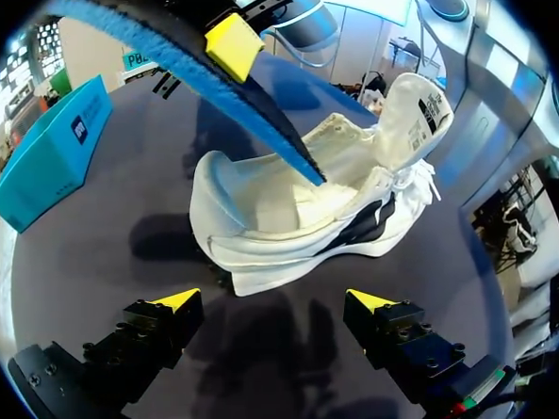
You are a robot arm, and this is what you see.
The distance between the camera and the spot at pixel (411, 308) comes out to 7.1 cm.
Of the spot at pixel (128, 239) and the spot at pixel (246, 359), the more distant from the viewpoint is the spot at pixel (128, 239).
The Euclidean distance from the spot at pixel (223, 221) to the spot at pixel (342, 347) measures 16.1 cm.
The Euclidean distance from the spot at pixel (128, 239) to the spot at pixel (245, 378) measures 20.2 cm.
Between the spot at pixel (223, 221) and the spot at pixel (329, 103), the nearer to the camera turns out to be the spot at pixel (223, 221).
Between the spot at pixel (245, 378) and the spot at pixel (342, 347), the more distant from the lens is the spot at pixel (342, 347).
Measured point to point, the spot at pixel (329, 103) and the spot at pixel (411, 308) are 44.6 cm apart.
